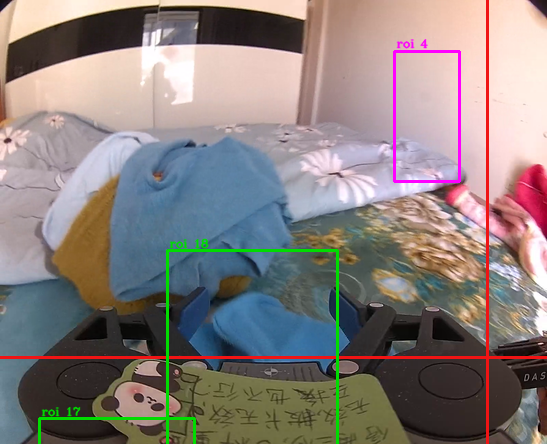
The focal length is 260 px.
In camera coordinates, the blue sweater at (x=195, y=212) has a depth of 0.27 meters.
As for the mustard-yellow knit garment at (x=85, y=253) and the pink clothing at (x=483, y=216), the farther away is the pink clothing.
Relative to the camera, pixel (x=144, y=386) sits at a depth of 0.05 meters.
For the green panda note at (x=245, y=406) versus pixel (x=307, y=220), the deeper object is pixel (x=307, y=220).
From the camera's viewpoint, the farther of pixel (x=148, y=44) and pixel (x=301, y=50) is pixel (x=301, y=50).
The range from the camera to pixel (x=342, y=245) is 0.48 meters.
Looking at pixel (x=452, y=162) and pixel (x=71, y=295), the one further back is pixel (x=452, y=162).
